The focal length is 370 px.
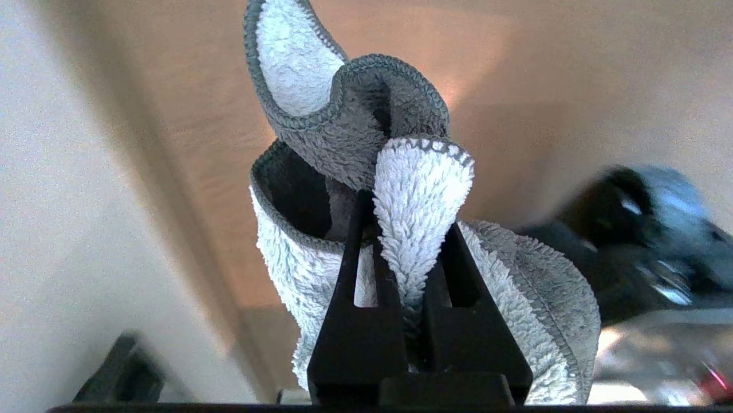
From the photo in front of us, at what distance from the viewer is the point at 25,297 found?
0.31 m

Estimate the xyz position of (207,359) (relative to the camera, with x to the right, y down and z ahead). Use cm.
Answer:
(-27.2, 25.1, 62.9)

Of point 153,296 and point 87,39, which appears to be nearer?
point 87,39

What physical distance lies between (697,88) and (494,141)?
0.23 m

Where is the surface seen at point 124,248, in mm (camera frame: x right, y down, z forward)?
(-281, 42, 427)

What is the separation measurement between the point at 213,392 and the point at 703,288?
703 mm

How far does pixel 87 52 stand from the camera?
13.94 inches

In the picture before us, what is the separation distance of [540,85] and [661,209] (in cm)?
18.7

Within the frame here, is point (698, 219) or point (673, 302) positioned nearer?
point (673, 302)

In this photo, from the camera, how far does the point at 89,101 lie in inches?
14.29

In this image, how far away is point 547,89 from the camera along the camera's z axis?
0.43 m

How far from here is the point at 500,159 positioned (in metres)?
0.49

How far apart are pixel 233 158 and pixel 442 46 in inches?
11.49

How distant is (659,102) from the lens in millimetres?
439

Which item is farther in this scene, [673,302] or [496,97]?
[496,97]

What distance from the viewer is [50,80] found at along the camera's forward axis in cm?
32.7

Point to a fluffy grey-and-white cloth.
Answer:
(418, 189)

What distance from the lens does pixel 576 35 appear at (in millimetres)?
387
